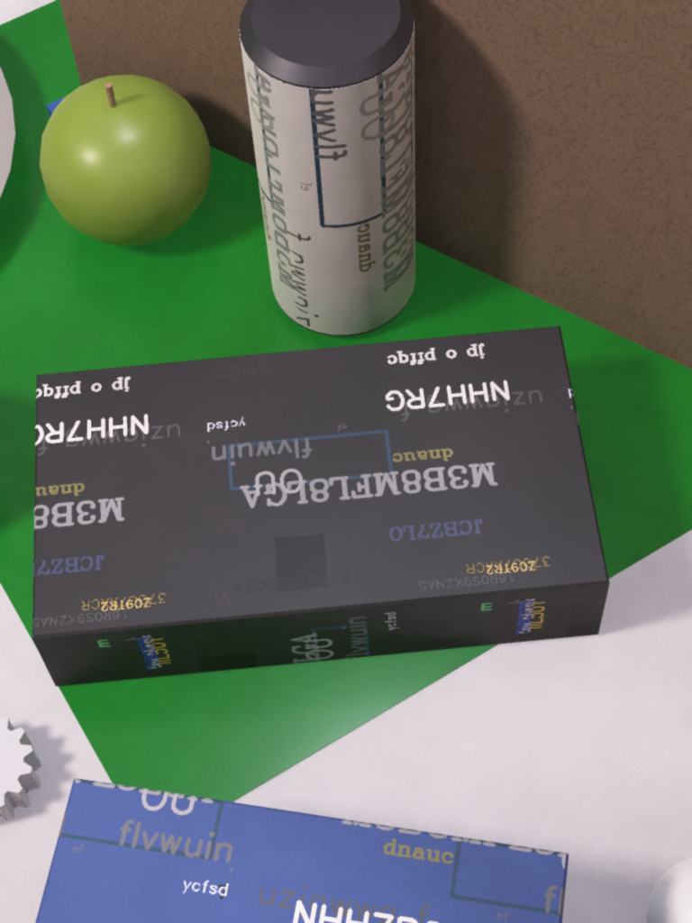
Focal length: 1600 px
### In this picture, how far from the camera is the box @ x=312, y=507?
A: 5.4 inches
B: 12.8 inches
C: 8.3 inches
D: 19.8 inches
D: 19.8 inches

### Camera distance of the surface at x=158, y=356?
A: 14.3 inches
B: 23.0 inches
B: 23.0 inches

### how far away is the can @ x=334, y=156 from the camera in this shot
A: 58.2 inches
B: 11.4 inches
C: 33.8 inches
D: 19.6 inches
D: 19.6 inches

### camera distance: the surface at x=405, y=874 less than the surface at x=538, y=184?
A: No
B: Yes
B: Yes

